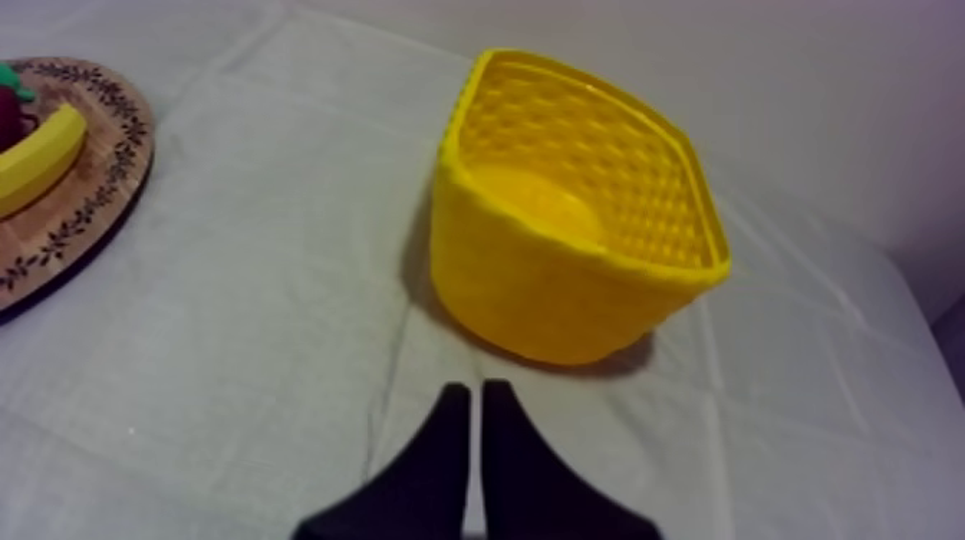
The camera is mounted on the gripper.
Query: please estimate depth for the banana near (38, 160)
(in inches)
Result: 10.4
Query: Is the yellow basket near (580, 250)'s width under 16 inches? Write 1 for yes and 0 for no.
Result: 1
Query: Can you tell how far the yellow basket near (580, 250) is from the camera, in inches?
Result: 10.2
